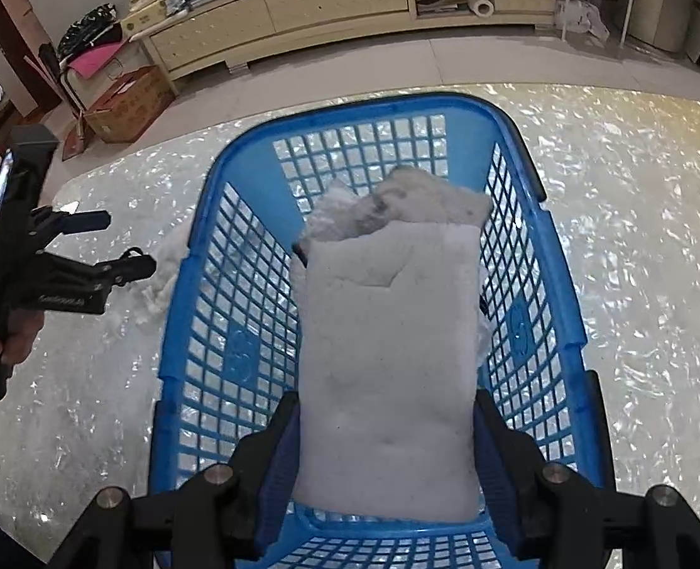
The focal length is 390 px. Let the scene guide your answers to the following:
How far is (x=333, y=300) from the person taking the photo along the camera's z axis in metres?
0.12

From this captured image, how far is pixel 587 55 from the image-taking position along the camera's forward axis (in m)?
1.09

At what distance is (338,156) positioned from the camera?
0.809 ft

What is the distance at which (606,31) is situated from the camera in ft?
3.58

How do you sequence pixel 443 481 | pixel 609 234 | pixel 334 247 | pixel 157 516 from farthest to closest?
pixel 609 234 > pixel 334 247 > pixel 443 481 > pixel 157 516

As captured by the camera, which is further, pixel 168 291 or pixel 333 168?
pixel 168 291

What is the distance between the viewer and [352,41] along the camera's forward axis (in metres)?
1.36

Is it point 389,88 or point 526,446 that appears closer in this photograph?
point 526,446

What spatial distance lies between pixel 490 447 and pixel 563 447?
56 mm

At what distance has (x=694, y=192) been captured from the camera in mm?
270

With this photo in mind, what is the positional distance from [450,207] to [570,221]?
0.17 m

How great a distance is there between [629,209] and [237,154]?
1.077ft

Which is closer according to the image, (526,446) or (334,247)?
(526,446)

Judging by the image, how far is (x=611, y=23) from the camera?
1.11 m

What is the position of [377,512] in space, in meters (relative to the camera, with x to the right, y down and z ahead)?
(0.007, 0.066, 0.098)

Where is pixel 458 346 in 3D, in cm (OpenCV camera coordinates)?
(3.1, 1.8, 10.6)

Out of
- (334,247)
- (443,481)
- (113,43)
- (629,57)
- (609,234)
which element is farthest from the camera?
(113,43)

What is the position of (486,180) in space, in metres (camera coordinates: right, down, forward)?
(0.078, -0.061, 0.209)

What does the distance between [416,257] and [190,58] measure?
171.8cm

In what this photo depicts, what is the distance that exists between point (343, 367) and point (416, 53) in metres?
1.44

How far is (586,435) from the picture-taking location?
0.10 metres

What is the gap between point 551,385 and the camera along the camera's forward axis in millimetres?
126

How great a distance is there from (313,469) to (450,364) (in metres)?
0.05
